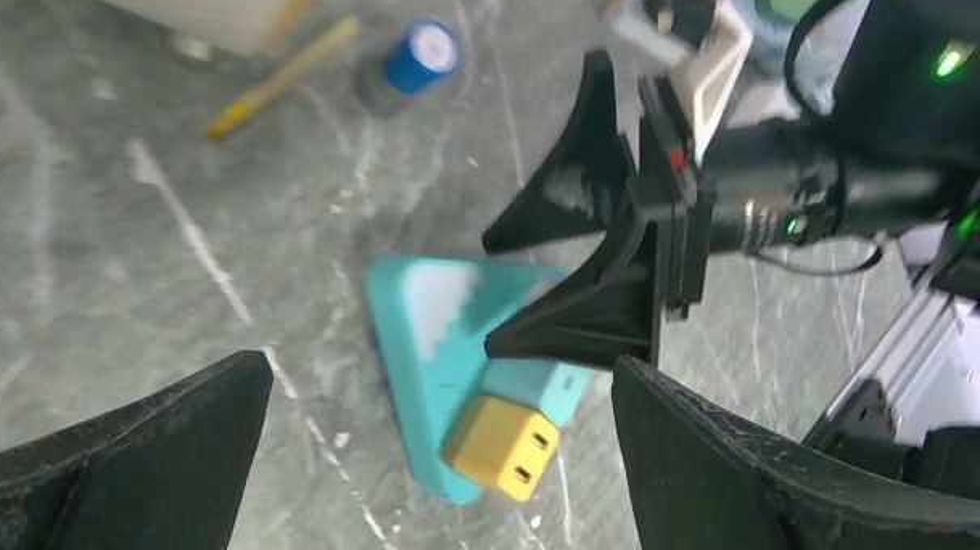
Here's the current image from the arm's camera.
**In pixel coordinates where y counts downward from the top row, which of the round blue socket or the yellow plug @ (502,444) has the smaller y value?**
the round blue socket

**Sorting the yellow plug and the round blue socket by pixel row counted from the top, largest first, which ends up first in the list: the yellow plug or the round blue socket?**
the yellow plug

